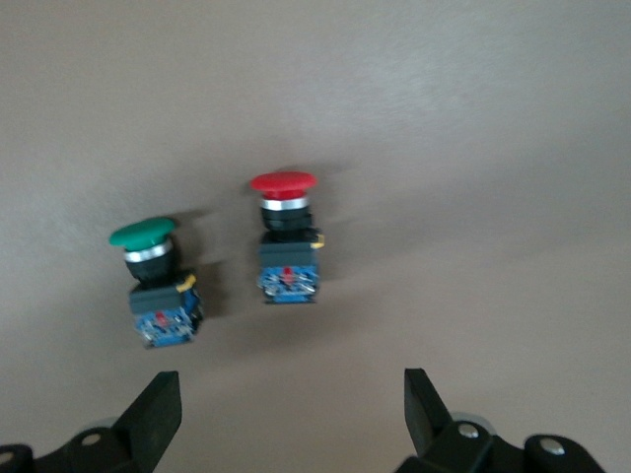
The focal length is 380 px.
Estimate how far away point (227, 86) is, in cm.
23.1
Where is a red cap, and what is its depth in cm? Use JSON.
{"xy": [288, 184], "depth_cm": 21.5}
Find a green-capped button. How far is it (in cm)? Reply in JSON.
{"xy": [141, 236], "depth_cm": 22.4}
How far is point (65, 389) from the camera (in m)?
0.286
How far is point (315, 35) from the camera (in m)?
0.224
